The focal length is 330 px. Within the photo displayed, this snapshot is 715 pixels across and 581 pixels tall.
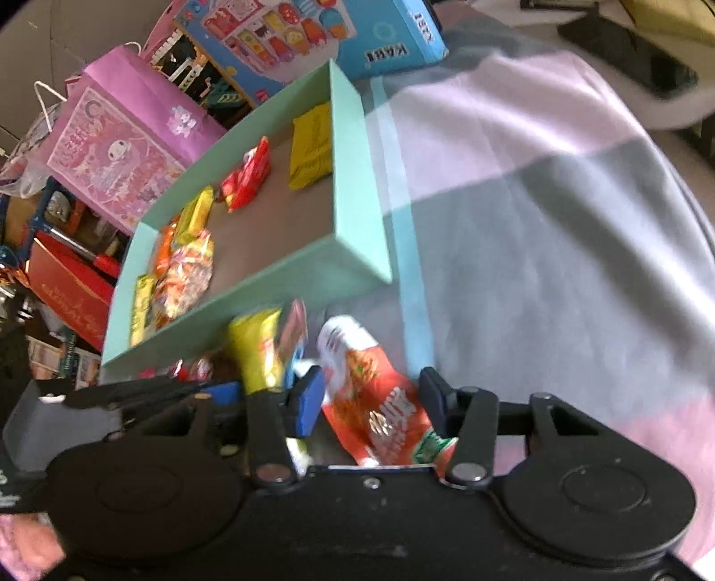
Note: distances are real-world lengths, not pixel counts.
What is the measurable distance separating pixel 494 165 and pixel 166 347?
315 millimetres

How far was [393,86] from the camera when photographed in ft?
0.948

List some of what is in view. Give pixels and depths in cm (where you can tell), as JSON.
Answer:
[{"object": "pink paper bag", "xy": [130, 133], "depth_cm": 32.4}, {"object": "cloth", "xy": [558, 233], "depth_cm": 16.4}, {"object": "blue printed carton", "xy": [312, 40], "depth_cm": 30.6}, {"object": "red box", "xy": [67, 286]}]

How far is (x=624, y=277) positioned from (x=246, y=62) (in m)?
0.510

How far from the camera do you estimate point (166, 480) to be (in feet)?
0.152

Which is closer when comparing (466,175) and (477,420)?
(477,420)

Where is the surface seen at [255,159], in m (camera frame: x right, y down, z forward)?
(-0.117, -0.140, 0.307)

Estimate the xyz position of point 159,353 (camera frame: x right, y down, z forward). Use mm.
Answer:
(-211, 58, 283)

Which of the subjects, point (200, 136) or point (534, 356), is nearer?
point (534, 356)

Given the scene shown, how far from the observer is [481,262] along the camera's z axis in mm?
182

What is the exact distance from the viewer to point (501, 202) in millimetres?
188

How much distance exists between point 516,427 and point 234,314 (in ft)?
0.658

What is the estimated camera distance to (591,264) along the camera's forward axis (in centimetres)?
14.8

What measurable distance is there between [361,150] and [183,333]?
208mm

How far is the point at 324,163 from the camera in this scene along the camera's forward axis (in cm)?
27.0

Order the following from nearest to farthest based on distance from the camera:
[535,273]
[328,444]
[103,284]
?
1. [535,273]
2. [328,444]
3. [103,284]

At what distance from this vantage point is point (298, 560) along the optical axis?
3.6 centimetres

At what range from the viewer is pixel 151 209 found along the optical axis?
1.349ft
